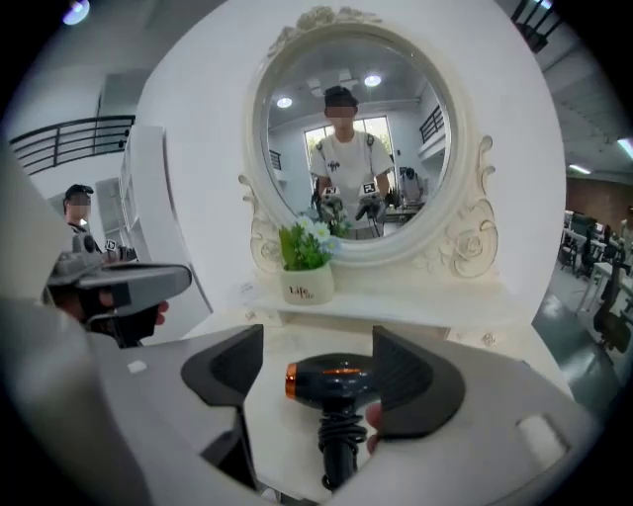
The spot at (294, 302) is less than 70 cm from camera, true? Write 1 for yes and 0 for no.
1

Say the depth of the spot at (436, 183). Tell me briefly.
24.6 cm, roughly.

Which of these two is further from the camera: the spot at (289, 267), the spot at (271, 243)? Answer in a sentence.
The spot at (271, 243), it's more distant.

